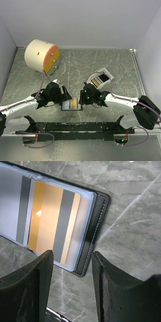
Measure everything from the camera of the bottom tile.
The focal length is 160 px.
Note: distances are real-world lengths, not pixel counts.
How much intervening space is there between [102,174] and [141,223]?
59 millimetres

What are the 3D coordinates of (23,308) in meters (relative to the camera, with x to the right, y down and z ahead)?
(-0.028, 0.033, 0.078)

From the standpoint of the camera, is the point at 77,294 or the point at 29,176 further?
the point at 77,294

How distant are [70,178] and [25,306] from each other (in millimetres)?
127

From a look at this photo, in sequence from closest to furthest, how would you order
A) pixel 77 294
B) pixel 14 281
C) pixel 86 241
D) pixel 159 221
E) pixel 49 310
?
pixel 14 281 → pixel 159 221 → pixel 86 241 → pixel 77 294 → pixel 49 310

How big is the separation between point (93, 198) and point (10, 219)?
0.382 ft

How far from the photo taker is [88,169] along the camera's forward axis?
0.15 metres

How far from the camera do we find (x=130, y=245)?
6.31 inches

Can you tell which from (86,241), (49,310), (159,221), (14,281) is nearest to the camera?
(14,281)

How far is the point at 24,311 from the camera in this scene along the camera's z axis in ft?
0.26

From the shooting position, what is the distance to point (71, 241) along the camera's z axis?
17.3 cm

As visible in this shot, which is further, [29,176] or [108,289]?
[29,176]

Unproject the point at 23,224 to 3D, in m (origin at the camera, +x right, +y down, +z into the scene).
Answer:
(-0.071, -0.021, 0.195)

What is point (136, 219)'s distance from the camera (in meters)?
0.15

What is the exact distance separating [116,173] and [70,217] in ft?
0.20

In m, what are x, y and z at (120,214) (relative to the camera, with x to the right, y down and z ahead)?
(0.038, -0.026, 0.153)

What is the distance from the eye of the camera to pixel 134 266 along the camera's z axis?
0.546 feet

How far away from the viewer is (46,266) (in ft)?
0.44

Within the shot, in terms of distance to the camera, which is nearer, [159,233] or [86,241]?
[159,233]

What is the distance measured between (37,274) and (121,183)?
10.7 cm

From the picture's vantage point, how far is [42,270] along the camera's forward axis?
11.7 centimetres

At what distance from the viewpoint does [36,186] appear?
16.9cm
